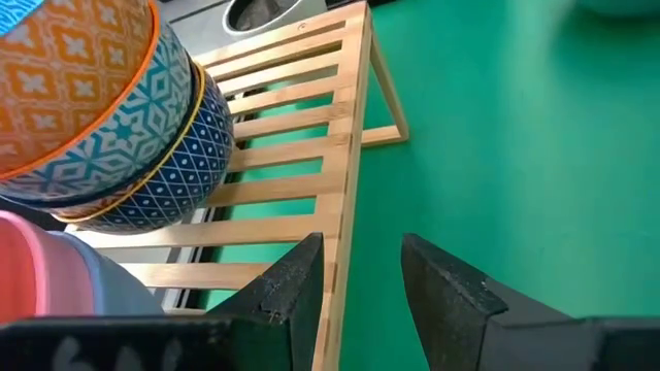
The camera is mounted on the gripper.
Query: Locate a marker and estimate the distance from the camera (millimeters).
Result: This image doesn't seem to have a marker in it.
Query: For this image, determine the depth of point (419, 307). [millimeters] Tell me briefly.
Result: About 89mm from the camera.
